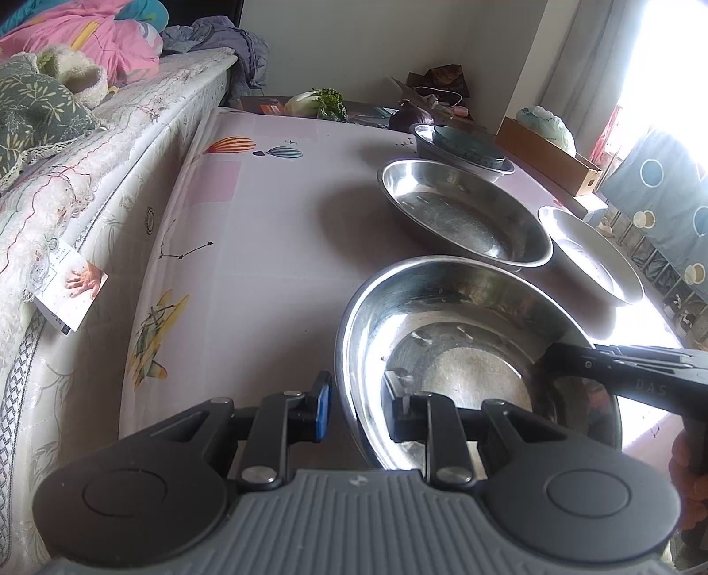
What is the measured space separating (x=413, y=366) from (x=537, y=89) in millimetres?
1834

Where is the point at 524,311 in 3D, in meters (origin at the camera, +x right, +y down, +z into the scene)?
(0.119, 0.007, 0.216)

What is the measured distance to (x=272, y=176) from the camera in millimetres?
335

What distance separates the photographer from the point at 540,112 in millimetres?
1001

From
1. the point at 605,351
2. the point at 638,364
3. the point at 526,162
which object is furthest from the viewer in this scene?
the point at 526,162

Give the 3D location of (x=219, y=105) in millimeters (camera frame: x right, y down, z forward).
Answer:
(-599, -851, 1154)

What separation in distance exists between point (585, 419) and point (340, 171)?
0.357m

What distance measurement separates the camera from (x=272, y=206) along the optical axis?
0.960 ft

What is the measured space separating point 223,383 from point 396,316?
10.9cm

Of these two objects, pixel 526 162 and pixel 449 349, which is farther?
pixel 526 162

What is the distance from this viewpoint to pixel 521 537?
4.0 cm

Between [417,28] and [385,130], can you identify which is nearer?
[385,130]

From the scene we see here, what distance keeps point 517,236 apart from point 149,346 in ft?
1.213

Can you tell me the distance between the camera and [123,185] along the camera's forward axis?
1.055 feet

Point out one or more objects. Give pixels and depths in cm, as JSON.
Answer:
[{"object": "bed", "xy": [89, 186], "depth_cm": 19.8}]

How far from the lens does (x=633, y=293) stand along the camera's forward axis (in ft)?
1.053

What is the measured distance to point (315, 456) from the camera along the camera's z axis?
14.4cm

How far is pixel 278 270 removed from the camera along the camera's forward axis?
237 mm
